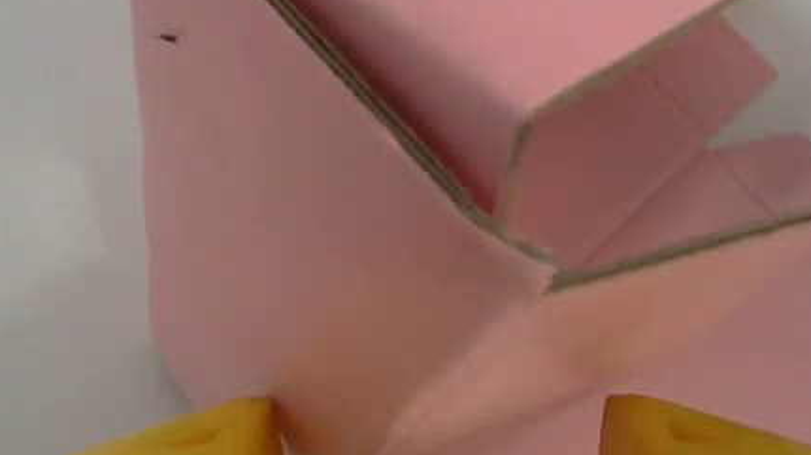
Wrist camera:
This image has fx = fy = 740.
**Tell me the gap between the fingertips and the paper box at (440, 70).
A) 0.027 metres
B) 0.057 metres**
B)

